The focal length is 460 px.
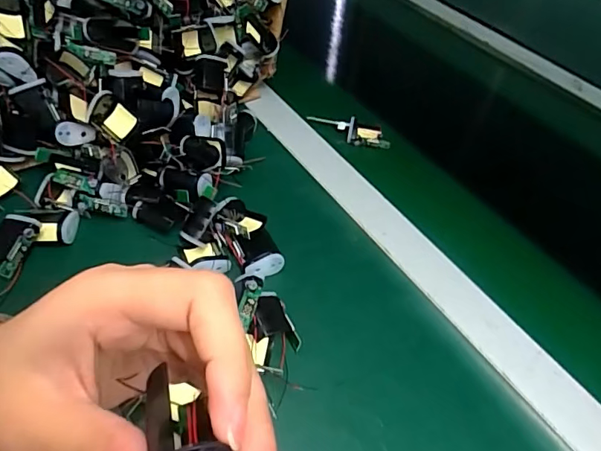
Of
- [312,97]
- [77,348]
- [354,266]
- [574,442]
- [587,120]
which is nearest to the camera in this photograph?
[77,348]

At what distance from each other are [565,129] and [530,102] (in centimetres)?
7.6

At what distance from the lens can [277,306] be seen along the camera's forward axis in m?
0.37

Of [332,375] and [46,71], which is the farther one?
[46,71]

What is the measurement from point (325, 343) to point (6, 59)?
361 mm

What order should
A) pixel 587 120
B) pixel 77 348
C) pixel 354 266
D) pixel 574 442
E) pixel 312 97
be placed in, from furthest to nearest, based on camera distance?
pixel 312 97
pixel 587 120
pixel 354 266
pixel 574 442
pixel 77 348

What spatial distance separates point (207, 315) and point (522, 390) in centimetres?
31.9

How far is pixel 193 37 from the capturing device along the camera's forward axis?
0.51 m

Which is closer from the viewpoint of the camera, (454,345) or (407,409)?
(407,409)

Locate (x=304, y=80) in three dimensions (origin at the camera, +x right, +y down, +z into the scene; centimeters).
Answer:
(0.8, -27.2, 86.0)

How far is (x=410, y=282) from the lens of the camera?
41.4cm

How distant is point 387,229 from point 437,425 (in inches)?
7.34

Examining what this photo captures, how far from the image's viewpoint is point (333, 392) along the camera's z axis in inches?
13.47

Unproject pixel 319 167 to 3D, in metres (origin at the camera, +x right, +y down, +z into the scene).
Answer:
(0.021, -0.066, 0.520)

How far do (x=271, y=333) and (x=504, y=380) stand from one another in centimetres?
18.5

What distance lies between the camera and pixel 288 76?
0.85 meters

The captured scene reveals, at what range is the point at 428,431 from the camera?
1.083 ft

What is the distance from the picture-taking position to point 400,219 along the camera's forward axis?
1.530ft

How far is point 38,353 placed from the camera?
0.13 meters

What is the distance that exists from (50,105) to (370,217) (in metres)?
0.32

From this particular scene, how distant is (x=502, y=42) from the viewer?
768 millimetres

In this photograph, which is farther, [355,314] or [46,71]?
[46,71]

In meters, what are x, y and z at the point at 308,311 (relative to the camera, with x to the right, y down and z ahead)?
(0.006, 0.071, 0.380)
